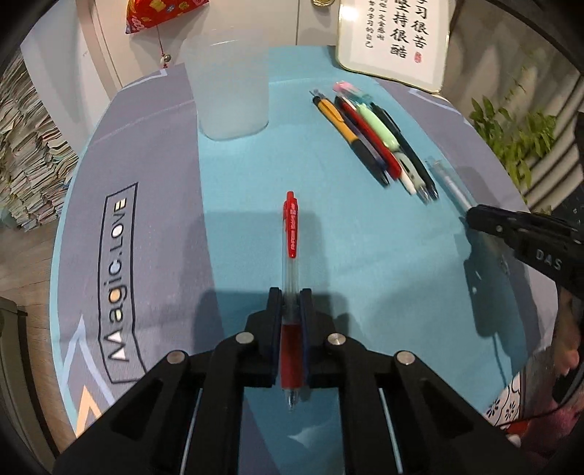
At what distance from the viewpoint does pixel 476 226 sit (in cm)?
14.0

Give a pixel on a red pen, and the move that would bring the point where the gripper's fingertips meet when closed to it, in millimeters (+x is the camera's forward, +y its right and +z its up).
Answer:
[291,234], offset (12, -1, 37)

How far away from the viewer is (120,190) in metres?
0.157

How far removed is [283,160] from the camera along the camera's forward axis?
6.90 inches

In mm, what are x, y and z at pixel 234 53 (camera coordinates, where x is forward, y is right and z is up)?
(111, -41, 128)

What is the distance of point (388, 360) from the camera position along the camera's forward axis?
0.219ft

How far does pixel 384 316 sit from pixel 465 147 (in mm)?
254

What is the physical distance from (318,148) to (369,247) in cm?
9.8

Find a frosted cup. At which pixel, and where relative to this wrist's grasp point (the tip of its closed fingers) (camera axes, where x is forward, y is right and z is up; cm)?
(228,84), offset (0.4, -4.8, 15.0)

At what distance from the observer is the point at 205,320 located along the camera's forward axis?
120 millimetres

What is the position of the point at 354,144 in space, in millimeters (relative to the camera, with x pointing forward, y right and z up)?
(182, 54, 84)

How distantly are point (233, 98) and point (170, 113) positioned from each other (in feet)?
0.385

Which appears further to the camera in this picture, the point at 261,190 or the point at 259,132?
the point at 259,132

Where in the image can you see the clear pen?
(451, 183)

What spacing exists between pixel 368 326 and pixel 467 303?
9.1cm

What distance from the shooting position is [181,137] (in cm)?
18.5

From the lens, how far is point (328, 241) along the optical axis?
5.77 inches

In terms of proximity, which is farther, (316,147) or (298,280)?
(316,147)

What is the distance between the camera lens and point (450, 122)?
0.234 m

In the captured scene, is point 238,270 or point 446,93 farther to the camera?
point 446,93

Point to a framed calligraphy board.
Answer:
(392, 40)
